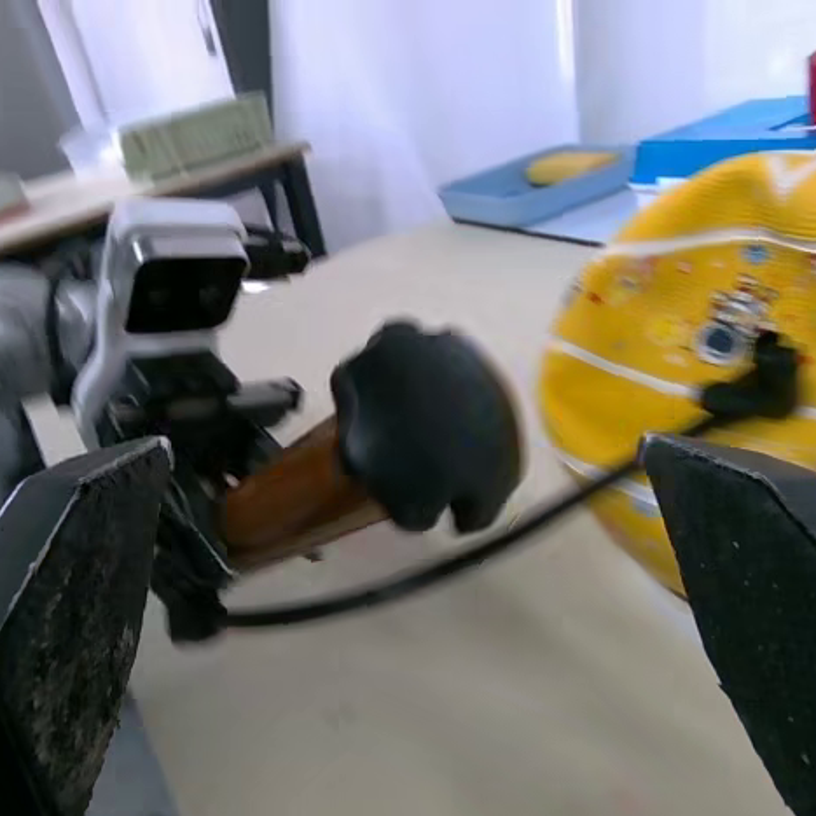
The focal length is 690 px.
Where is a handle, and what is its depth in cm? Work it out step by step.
Pixel: (301, 502)
Endpoints: (269, 466), (312, 548)
Size in the image = √((312 − 269)² + (548 − 466)²) = 93 px
Actual size ≈ 2.8 cm
Distance from the camera = focal length × actual size / size in the image = 690 × 2.8 / 93 = 20.8 cm
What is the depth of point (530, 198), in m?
0.730
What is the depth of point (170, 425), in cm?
25.8
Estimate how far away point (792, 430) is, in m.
0.214
